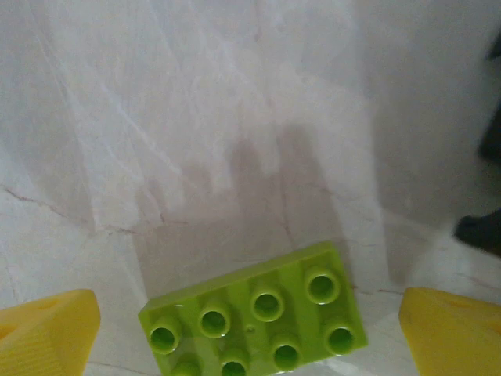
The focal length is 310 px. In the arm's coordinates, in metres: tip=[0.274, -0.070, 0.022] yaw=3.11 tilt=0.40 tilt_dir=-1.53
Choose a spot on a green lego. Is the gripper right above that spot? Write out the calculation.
Green lego: at (282, 313)
Going straight down, the gripper lands at: (248, 305)
Offset right in the image ≈ 0.010 m
Offset up in the image ≈ -0.001 m
Image right, in the arm's axes = (cos(yaw), sin(yaw)) = (cos(3.11), sin(3.11)) = (-1.000, 0.032)
Image up, in the arm's axes = (-sin(yaw), cos(yaw)) = (-0.032, -1.000)
Move = offset right * image right + offset up * image up = 0.010 * (-1.000, 0.032) + (-0.001) * (-0.032, -1.000) = (-0.010, 0.001) m
New position = tip + move = (0.274, -0.070) + (-0.010, 0.001) = (0.264, -0.069) m
Length of the move = sqrt((-0.010)^2 + 0.001^2) = 0.010 m
Lined up (within 0.02 m)? 0.010 < 0.02, so yes
